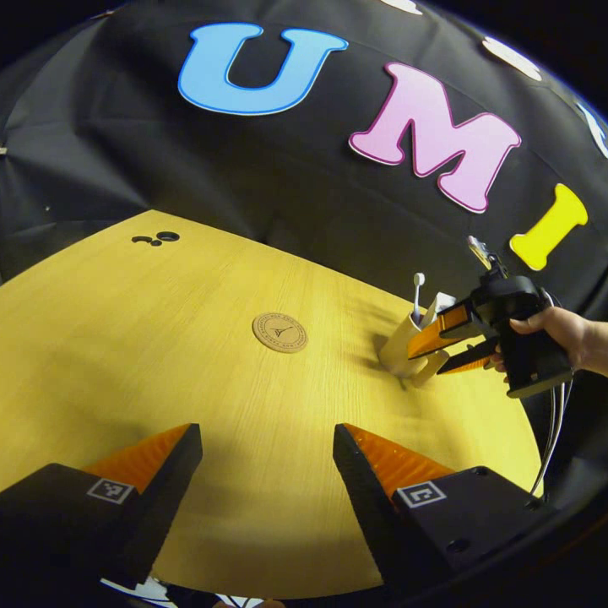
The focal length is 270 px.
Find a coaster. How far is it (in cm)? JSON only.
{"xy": [278, 330], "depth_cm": 41.6}
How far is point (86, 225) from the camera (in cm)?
56.6
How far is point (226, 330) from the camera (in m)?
0.377
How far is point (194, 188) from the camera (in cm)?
56.9
